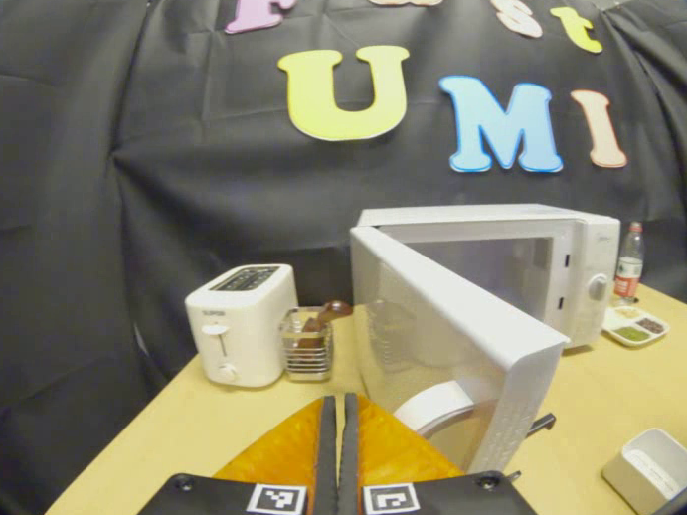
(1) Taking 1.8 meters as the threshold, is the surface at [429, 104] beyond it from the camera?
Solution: No.
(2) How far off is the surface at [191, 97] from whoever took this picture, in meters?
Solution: 0.712
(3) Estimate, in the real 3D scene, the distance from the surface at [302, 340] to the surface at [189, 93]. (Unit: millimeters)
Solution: 798
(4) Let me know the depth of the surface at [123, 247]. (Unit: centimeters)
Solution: 74.5
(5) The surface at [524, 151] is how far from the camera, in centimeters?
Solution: 74.5
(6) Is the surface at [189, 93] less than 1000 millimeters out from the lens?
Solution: Yes.
